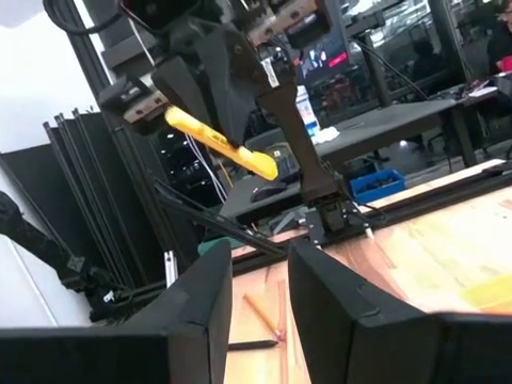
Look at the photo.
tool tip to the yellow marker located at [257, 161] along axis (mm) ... 141
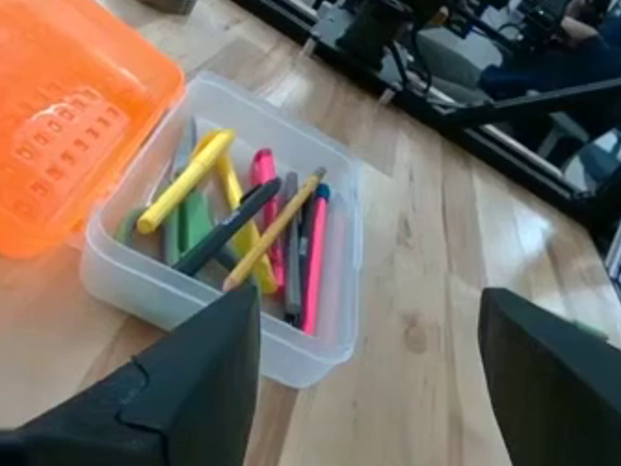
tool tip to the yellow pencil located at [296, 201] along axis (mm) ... 267
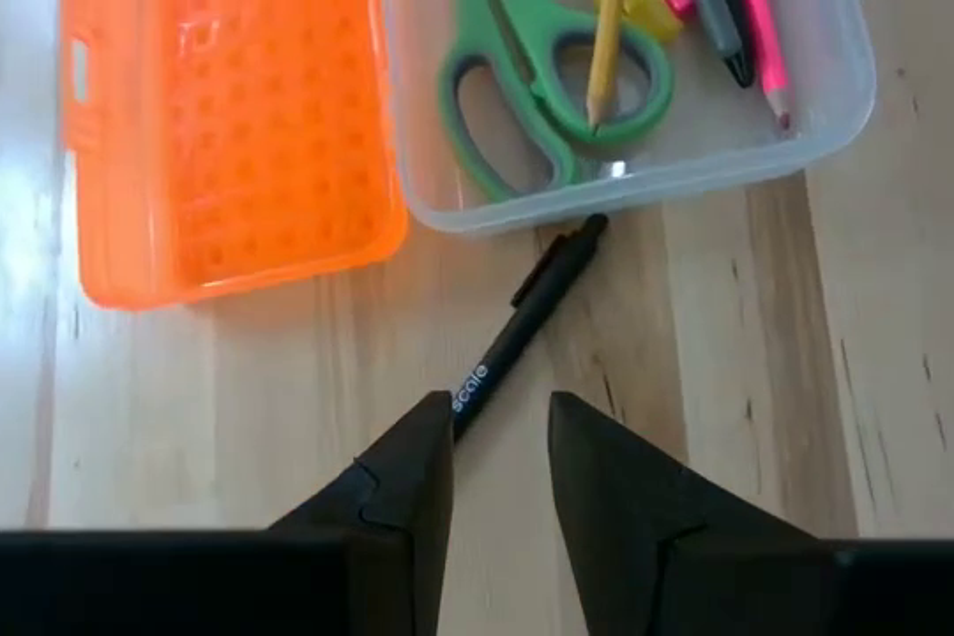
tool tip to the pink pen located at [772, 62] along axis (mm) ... 99
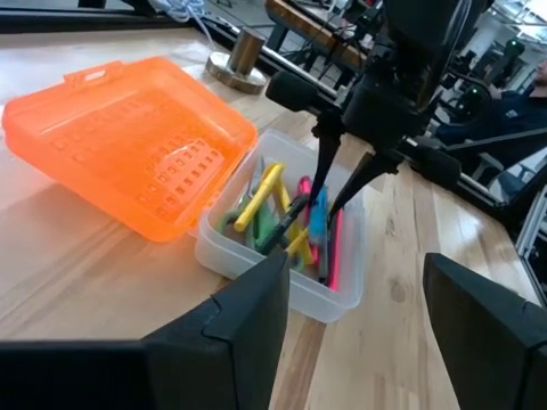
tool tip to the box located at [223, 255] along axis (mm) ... 131
